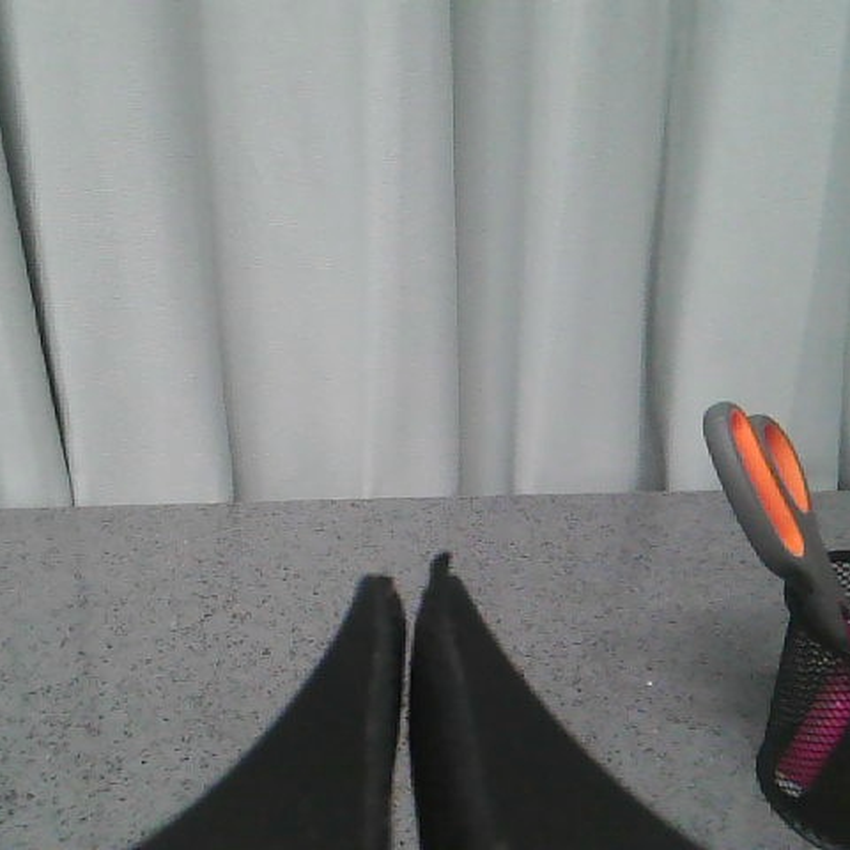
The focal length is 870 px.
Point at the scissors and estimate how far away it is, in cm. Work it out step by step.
Pixel: (755, 459)
Endpoints: (730, 402), (833, 641)
Size in pixels = √((833 − 730)² + (641 − 402)²) = 260 px
Real size ≈ 9.9 cm
Distance = focal length × real size / size in pixels = 870 × 9.9 / 260 = 33.1 cm
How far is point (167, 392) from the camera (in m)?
0.574
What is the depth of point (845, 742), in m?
0.340
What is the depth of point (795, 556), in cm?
34.2
